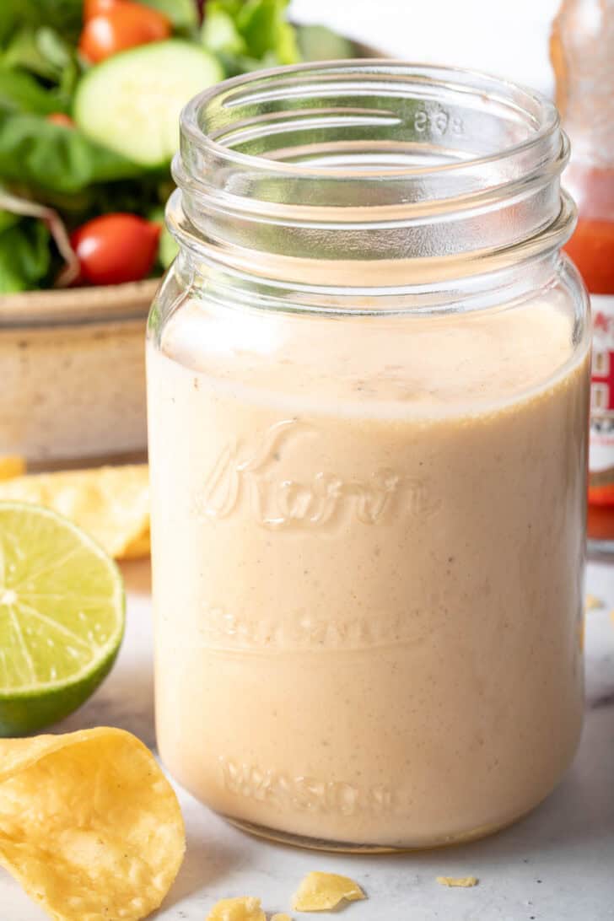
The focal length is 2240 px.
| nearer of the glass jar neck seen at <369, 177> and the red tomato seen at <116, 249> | glass jar neck |
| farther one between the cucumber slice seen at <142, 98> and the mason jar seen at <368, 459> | cucumber slice |
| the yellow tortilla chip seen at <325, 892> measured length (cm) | 1.2 |
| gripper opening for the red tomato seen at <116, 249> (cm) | 2.0 |
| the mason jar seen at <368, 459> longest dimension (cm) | 13.9 |
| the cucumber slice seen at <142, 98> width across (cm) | 4.4 |
